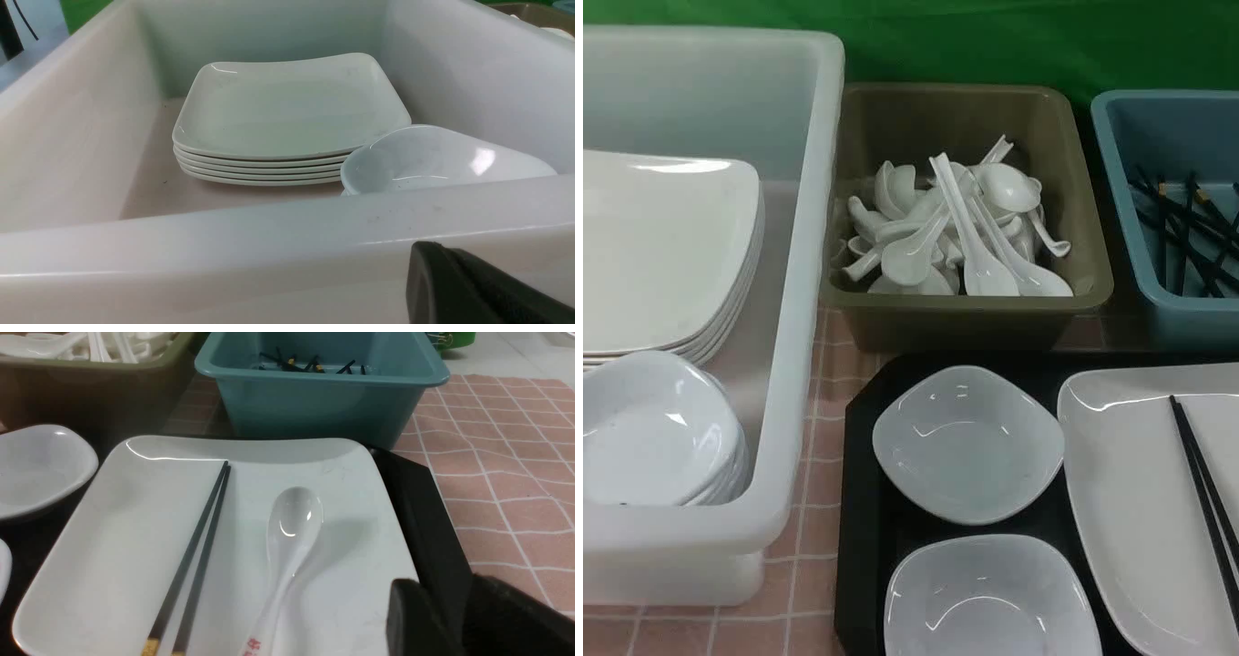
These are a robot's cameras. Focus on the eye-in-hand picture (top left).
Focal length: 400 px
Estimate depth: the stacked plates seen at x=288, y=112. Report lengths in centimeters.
44.4

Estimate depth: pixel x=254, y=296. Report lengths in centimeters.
14.2

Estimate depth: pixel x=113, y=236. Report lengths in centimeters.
14.3

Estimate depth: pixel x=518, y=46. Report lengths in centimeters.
31.7

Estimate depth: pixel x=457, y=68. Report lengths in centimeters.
39.8

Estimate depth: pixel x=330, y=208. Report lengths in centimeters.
14.7

